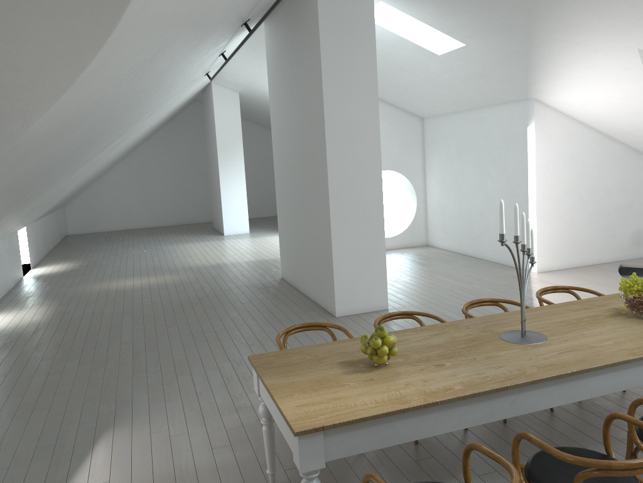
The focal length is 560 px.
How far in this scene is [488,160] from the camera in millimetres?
9402

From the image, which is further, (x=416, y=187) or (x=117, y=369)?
(x=416, y=187)

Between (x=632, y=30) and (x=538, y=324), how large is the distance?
11.9 ft

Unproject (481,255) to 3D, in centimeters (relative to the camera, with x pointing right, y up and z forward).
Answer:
(283, -53, 985)

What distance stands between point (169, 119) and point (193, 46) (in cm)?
1327

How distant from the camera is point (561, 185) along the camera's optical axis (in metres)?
8.50

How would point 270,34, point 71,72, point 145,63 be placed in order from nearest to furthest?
point 71,72
point 145,63
point 270,34

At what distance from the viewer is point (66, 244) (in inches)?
602

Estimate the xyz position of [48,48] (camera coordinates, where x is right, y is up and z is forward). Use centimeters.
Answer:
(-122, 79, 249)

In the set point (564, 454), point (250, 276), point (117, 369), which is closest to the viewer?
point (564, 454)

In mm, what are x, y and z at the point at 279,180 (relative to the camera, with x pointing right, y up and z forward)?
(-674, 698, 8845)

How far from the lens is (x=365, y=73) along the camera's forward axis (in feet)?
21.7

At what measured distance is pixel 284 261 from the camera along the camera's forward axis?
8999mm

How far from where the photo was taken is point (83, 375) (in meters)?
5.36

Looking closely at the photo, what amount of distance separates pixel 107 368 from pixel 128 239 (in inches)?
425

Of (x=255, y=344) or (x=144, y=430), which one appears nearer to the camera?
(x=144, y=430)

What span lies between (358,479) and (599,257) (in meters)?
7.01

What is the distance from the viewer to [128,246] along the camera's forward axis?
14.2m

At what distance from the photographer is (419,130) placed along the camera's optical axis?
11356 mm

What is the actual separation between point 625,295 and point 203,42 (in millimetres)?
4199

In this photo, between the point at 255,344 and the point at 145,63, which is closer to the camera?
the point at 145,63

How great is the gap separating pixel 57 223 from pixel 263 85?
752 centimetres

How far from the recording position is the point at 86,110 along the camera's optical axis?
12.6ft
